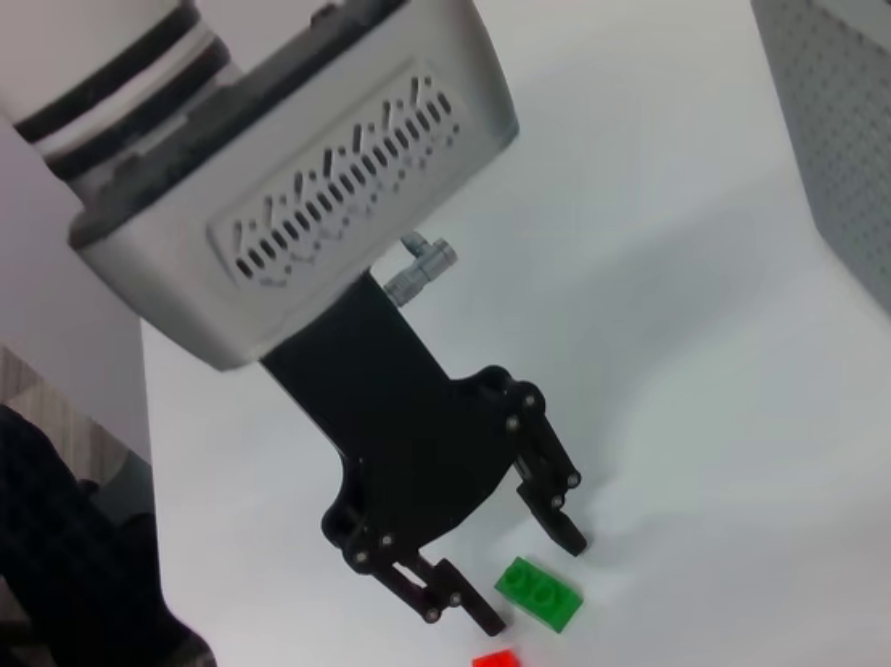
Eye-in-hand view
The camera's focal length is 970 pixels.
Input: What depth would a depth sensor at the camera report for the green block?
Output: 0.370 m
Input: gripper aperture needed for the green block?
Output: 0.018 m
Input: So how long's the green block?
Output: 0.033 m
